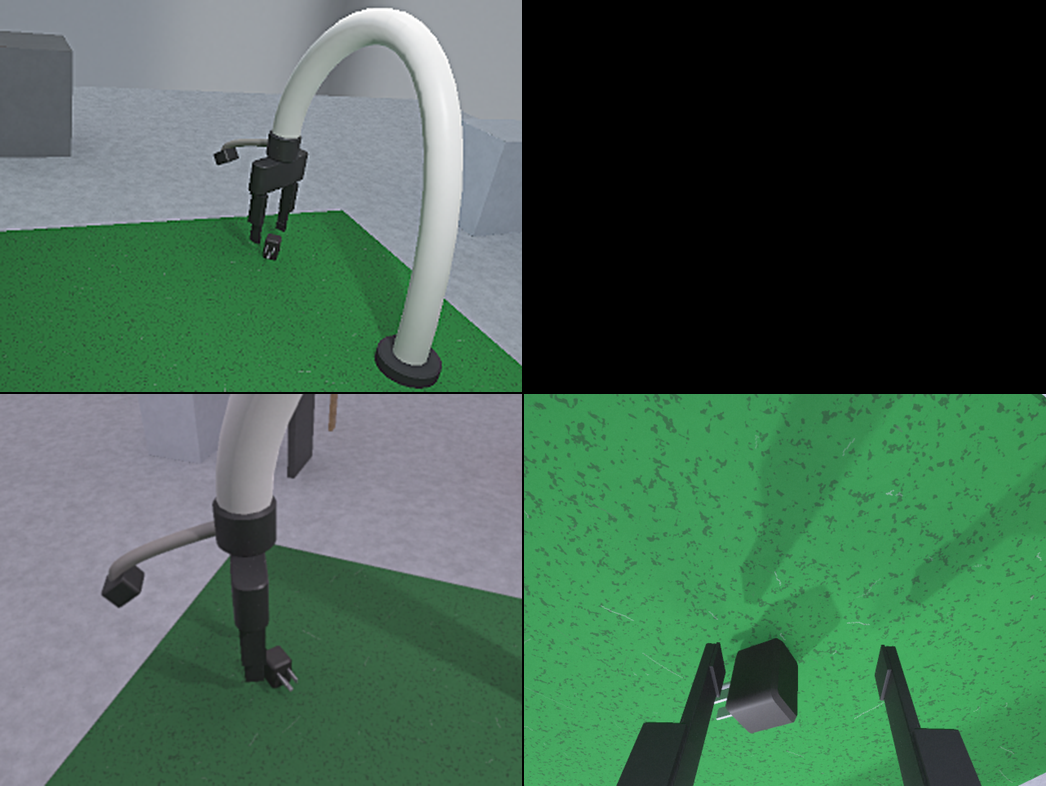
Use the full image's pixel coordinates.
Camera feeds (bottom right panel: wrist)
How far does the plug at (761,687) lie from the point of view of this shot? -> around 14.7 centimetres
Estimate how far from the lens the spot at (878,629) is. -> around 16.8 centimetres
Tell me the distance from the viewpoint to the spot at (667,646). -> around 18.1 centimetres
What depth does the camera see the spot at (664,604) at? -> around 16.3 centimetres
Tell me the distance between the camera and the spot at (995,678). -> around 18.7 centimetres
How far is the spot at (728,670) from me, looking through this camera? -> around 19.1 centimetres
Please report the distance between the lens and the spot at (868,695). -> around 20.0 centimetres
Distance of the spot at (728,670) relative to the plug at (761,687)? -> around 4.9 centimetres
